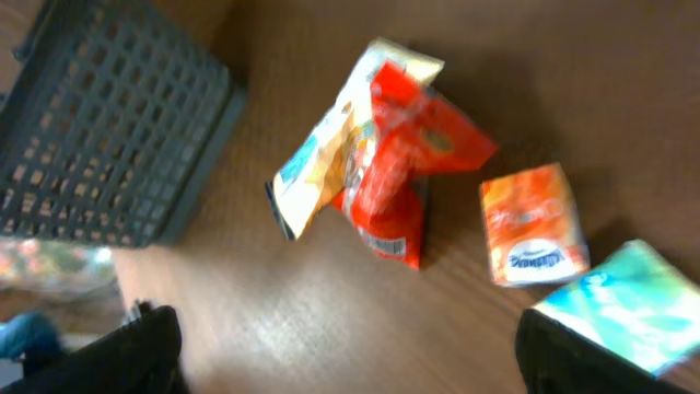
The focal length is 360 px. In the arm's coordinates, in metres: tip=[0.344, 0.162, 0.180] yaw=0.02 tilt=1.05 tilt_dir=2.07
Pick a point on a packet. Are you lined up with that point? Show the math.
Packet: pixel (538, 252)
Where the gripper would land, going straight down: (534, 350)
Offset right in the picture ≈ 0.021 m
Offset up in the picture ≈ 0.055 m
Picture right, in the arm's axes = (cos(yaw), sin(yaw)) = (cos(0.02), sin(0.02)) = (1.000, 0.020)
Picture up, in the arm's axes = (-sin(yaw), cos(yaw)) = (-0.020, 1.000)
Move = offset right * picture right + offset up * picture up = 0.021 * (1.000, 0.020) + 0.055 * (-0.020, 1.000) = (0.020, 0.055) m
Target = tip + move = (0.344, 0.162) + (0.020, 0.055) = (0.364, 0.217) m
Distance to move = sqrt(0.020^2 + 0.055^2) = 0.059 m
Lined up (within 0.02 m)? 0.059 >= 0.02, so no
